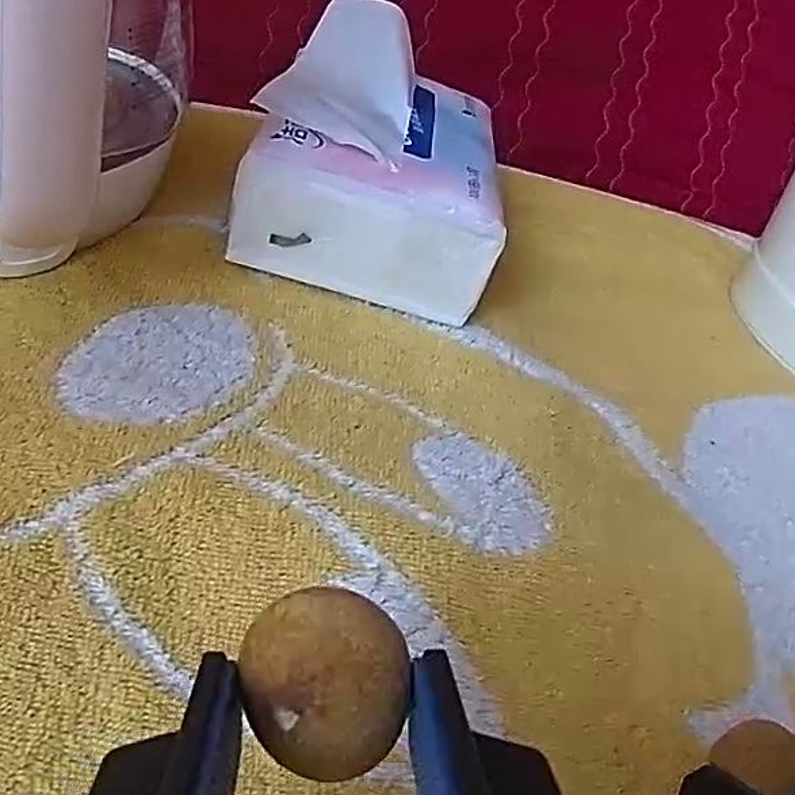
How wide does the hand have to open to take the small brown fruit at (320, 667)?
2.4 centimetres
